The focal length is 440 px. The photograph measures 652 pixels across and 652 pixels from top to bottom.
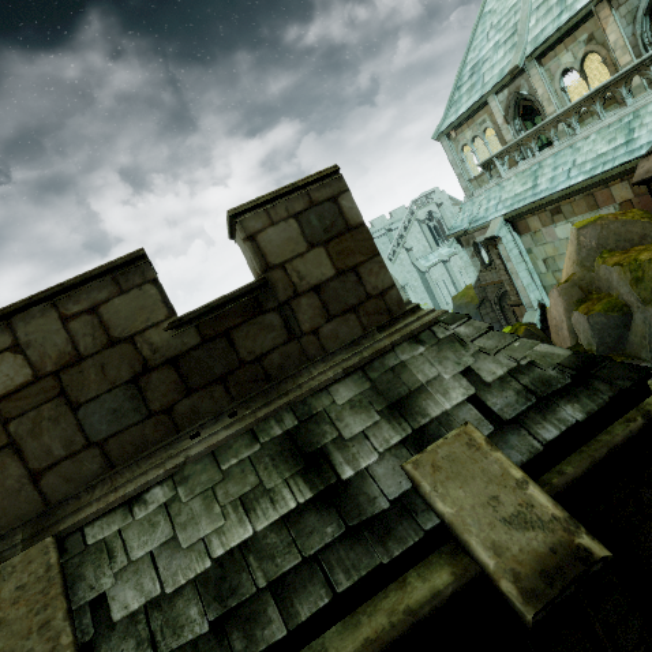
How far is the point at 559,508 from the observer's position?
3612mm

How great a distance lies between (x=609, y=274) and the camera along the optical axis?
13.0 metres

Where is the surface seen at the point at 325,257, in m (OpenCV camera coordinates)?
(-0.02, -0.78, 4.92)

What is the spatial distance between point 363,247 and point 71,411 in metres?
3.49

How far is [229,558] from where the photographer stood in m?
3.75

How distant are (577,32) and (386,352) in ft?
61.2

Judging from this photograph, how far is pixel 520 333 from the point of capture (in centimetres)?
1632

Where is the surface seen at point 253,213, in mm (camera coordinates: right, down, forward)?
(-802, -1231, 4701)

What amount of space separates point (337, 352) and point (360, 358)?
281mm

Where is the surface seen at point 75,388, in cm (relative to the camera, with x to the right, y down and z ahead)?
(-244, 60, 418)

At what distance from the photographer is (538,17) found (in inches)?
721

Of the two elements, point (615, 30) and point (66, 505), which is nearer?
point (66, 505)

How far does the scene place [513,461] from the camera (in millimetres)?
4022

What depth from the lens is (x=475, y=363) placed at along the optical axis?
473 cm

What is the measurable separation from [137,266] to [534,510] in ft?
13.9

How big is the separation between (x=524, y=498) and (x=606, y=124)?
1587 cm

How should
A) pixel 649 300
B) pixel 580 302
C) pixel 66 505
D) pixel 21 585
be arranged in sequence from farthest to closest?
pixel 580 302
pixel 649 300
pixel 66 505
pixel 21 585

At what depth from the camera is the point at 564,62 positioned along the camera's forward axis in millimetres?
17597

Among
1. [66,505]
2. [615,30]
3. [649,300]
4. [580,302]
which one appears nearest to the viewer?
[66,505]

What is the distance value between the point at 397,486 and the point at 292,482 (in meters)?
0.96

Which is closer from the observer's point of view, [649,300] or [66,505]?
[66,505]

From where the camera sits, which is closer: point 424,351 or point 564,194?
point 424,351

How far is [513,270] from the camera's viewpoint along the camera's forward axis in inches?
782
